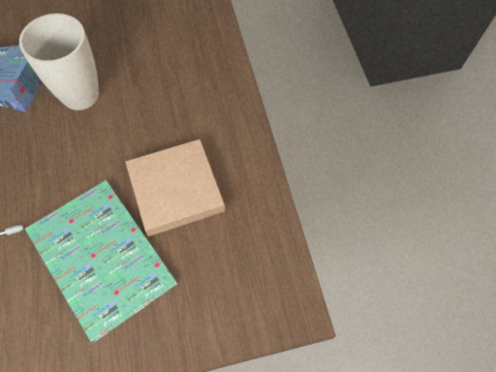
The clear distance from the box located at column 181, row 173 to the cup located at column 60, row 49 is 0.135 m.
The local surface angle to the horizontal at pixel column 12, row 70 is 21°.
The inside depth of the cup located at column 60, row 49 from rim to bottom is 0.134 m.
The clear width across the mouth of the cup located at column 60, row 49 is 0.086 m.
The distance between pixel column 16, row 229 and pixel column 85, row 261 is 0.120 m.
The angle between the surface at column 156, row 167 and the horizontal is 0°.
